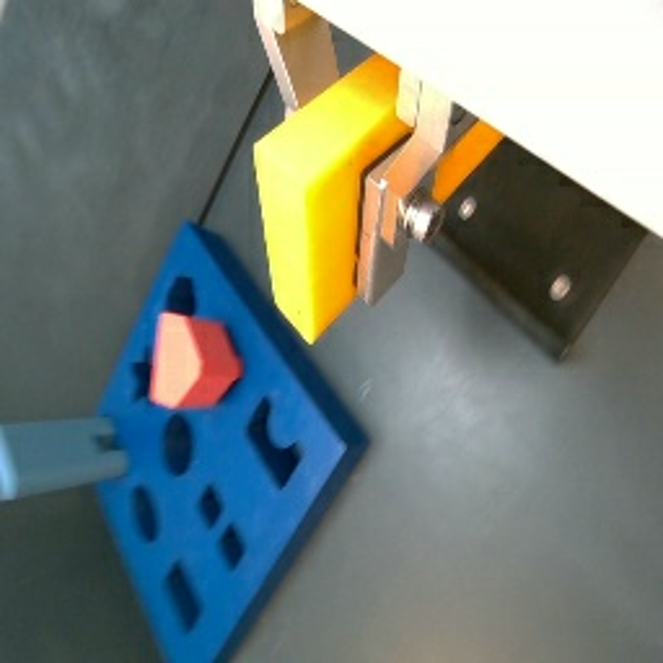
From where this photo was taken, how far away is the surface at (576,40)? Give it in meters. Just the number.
0.059
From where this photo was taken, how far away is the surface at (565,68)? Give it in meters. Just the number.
0.062
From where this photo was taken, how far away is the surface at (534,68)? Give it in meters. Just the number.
0.065
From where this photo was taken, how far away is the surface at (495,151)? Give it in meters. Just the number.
0.294
